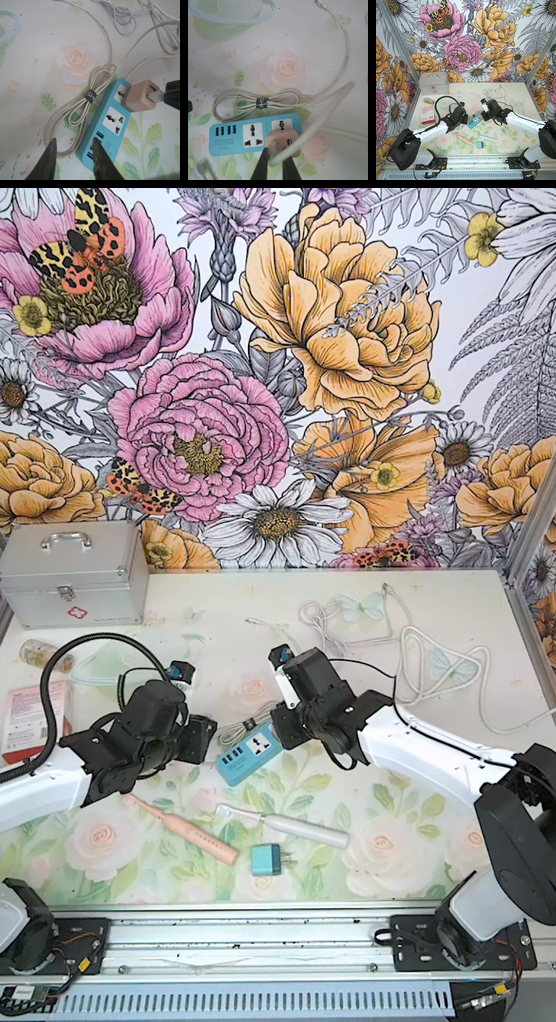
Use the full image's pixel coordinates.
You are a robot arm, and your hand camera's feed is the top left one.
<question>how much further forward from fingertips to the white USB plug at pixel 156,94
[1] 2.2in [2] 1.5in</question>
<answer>1</answer>
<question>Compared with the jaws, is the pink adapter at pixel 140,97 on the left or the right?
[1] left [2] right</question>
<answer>2</answer>
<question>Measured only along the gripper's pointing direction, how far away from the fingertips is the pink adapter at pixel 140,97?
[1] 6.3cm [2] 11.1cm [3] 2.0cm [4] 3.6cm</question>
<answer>1</answer>
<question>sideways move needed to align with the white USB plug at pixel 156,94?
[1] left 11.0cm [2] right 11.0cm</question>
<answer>2</answer>
